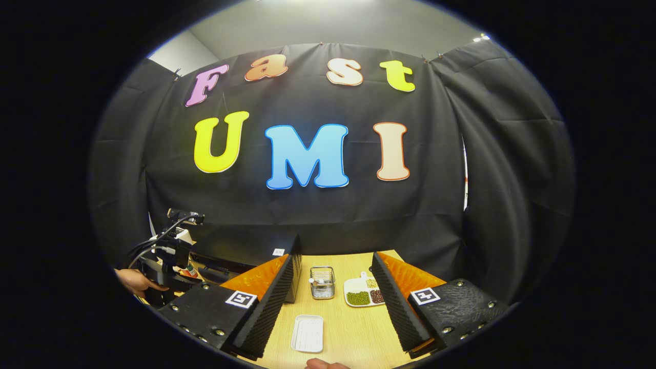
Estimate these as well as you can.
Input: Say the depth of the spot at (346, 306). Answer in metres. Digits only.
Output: 0.366
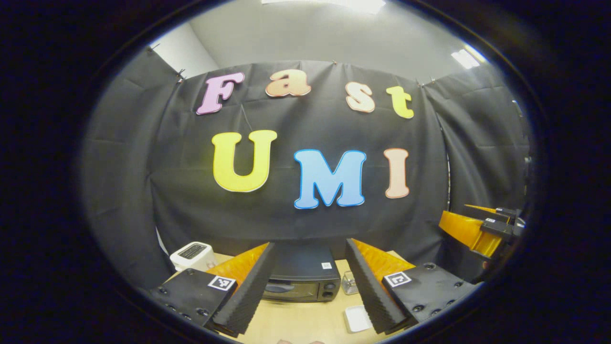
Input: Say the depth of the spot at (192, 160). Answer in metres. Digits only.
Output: 0.685
